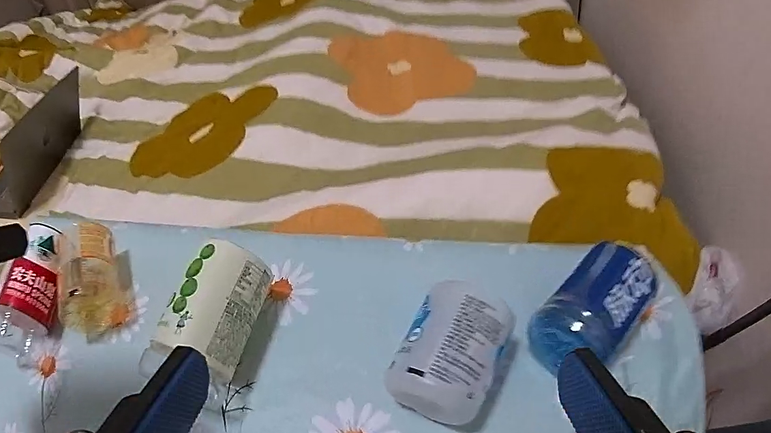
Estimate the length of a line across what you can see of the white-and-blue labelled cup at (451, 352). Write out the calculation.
Real size ≈ 5.9 cm
Edges: (408, 330), (496, 376)
Size in pixels = sqrt((496 - 408)^2 + (376 - 330)^2) = 99 px
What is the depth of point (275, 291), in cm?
31.8
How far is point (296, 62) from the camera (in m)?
0.756
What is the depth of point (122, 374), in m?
0.279
